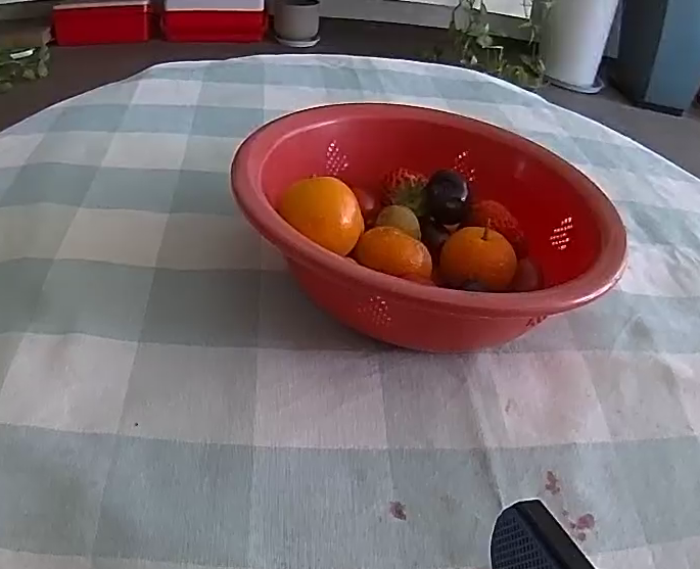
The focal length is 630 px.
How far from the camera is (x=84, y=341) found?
0.264m

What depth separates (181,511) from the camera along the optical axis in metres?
0.209

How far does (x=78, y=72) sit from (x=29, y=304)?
177.5 centimetres

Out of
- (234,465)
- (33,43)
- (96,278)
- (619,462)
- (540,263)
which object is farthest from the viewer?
(33,43)

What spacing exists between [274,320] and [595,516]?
0.556 feet

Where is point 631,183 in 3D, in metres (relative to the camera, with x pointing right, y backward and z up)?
(0.233, -0.479, 0.084)

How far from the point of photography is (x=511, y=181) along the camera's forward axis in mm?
366

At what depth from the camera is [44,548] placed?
0.185 metres

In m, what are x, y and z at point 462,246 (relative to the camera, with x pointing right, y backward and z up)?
(0.057, -0.316, 0.019)

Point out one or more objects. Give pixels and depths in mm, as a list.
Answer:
- cloth [147, 488]: 213 mm

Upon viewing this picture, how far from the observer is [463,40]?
6.435 feet

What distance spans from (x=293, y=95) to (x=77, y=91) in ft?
4.626

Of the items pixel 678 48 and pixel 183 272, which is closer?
pixel 183 272

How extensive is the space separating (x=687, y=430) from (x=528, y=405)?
0.293 feet

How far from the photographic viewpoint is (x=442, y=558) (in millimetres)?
211

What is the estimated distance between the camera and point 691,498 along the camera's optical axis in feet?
0.801

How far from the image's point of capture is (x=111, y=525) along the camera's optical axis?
0.650 ft

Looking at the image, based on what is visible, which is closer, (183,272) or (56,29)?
(183,272)
